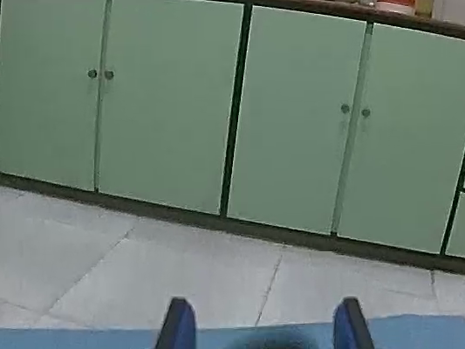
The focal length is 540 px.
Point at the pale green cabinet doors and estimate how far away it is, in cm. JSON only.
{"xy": [167, 102], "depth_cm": 170.5}
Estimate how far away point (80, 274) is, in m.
1.414
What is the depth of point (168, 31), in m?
1.630
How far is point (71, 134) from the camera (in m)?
1.808
